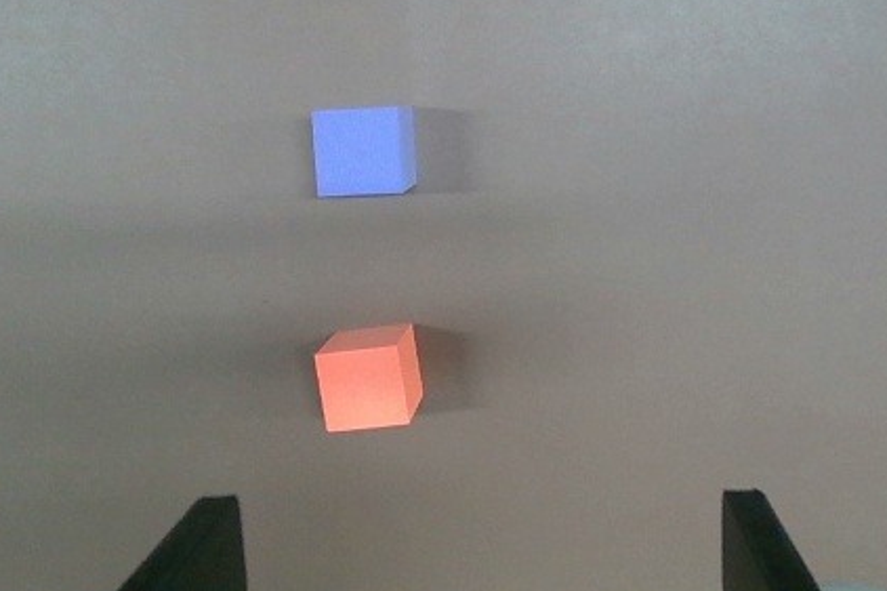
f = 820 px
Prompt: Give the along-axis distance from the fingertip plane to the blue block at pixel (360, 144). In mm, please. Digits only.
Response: 400

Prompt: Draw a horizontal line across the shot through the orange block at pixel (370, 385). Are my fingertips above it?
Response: no

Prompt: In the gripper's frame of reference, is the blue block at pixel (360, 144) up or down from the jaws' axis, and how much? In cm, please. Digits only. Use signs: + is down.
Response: -5.8

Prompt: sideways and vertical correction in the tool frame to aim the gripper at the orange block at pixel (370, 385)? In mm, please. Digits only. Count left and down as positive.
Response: 105, 116

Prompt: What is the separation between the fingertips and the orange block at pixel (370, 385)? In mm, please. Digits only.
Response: 442

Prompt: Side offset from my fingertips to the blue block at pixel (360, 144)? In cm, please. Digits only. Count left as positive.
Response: 10.5

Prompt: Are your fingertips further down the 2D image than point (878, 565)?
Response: no

